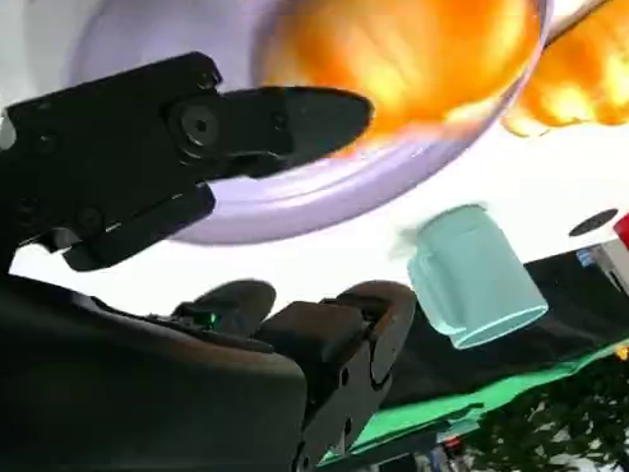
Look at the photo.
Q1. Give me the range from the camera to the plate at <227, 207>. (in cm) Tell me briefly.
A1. Maybe 27.0 centimetres.

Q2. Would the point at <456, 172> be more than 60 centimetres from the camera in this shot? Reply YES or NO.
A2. NO

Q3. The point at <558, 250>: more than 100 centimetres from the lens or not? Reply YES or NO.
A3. NO

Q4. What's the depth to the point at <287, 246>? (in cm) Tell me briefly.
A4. Roughly 36.4 centimetres.

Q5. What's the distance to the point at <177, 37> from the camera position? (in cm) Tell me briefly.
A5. The camera is 17.9 centimetres from the point at <177, 37>.

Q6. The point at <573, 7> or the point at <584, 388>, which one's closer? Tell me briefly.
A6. The point at <573, 7> is in front.

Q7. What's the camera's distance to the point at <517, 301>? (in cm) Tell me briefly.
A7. About 36.3 centimetres.

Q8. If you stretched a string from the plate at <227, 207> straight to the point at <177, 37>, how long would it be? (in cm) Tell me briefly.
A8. About 10.6 centimetres, straight-line.

